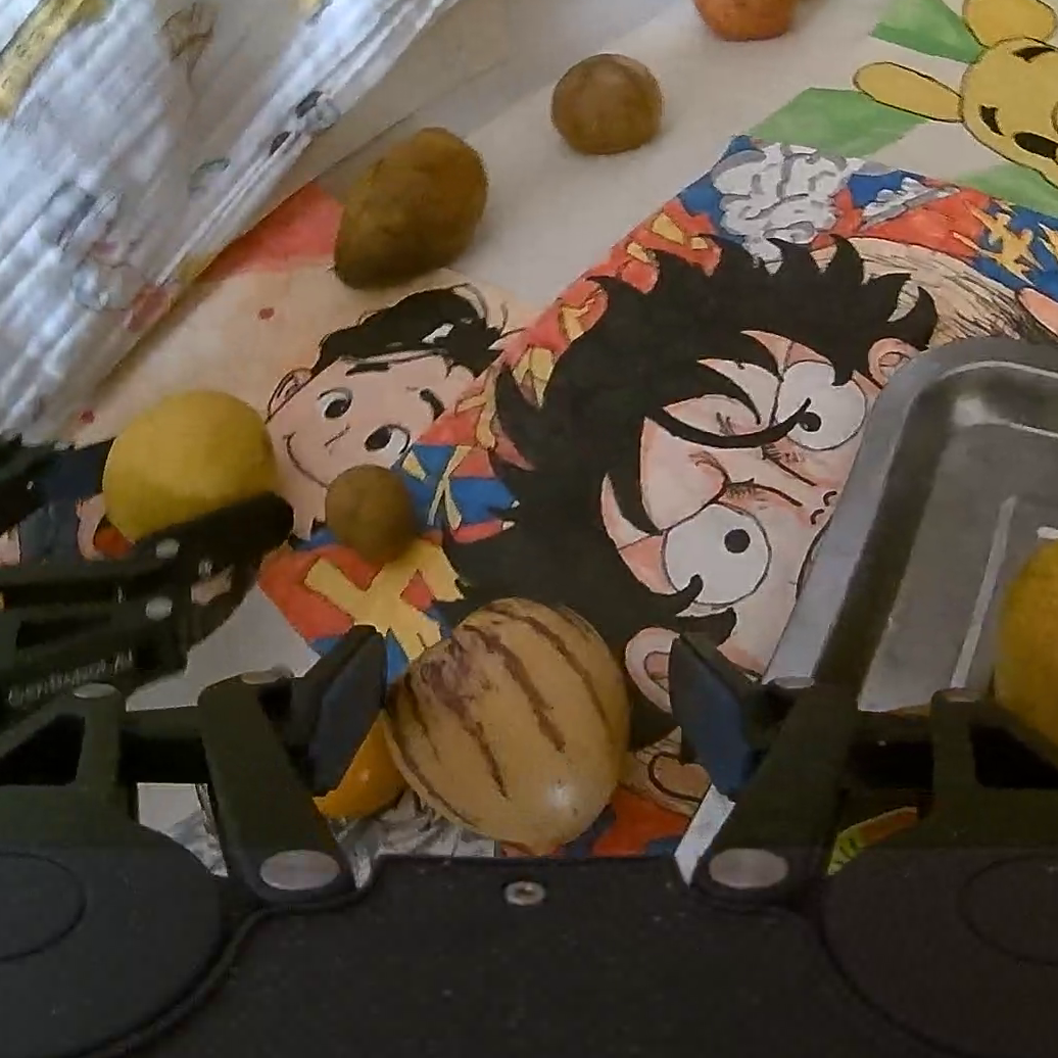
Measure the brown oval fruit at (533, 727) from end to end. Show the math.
Real size ≈ 4.7 cm
Opposite edges: (411, 666), (618, 769)
Size in pixels = √((618 − 411)² + (769 − 666)²) = 231 px
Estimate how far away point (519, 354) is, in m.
0.257
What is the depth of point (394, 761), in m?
0.153
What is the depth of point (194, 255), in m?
0.289
